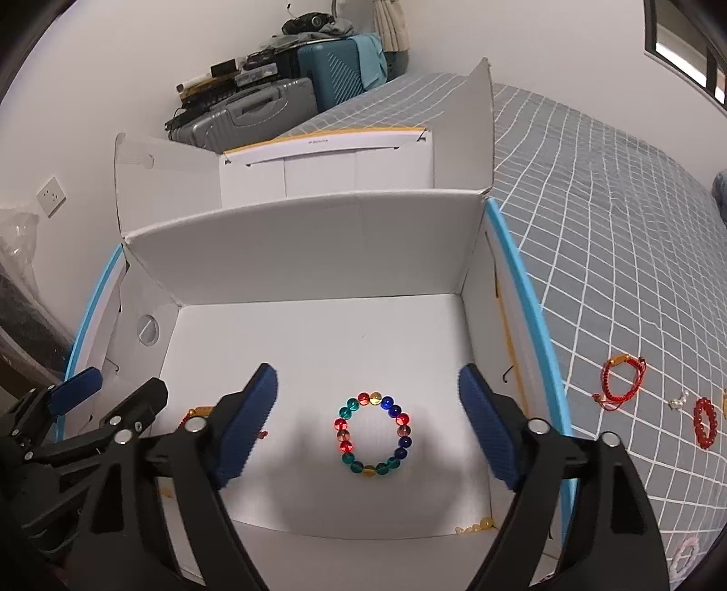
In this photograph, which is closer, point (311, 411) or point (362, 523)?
point (362, 523)

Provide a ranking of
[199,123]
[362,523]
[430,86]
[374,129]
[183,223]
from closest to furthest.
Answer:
[362,523]
[183,223]
[374,129]
[199,123]
[430,86]

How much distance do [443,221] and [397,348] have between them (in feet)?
0.38

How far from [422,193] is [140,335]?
11.82 inches

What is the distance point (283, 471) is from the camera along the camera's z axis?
18.6 centimetres

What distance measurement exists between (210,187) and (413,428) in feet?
1.40

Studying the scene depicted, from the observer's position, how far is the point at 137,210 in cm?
21.1

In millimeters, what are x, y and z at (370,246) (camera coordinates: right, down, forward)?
(-1, -39, 222)

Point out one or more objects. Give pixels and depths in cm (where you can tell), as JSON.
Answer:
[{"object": "box", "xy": [309, 254], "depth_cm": 22.8}, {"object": "red bead bracelet", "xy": [706, 423]}, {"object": "multicoloured bead bracelet", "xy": [386, 402]}]

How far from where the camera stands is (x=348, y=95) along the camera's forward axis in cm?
81.7

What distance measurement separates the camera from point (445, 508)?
162 millimetres

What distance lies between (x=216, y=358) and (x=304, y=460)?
0.14 metres

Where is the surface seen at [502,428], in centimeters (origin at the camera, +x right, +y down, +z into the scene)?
(4.0, 4.0, 7.1)

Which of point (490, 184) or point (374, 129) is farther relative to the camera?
point (374, 129)

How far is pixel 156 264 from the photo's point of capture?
226mm

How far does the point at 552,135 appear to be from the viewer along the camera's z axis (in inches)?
22.95

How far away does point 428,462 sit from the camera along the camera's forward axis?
18.6cm

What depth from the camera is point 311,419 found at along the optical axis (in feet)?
0.69
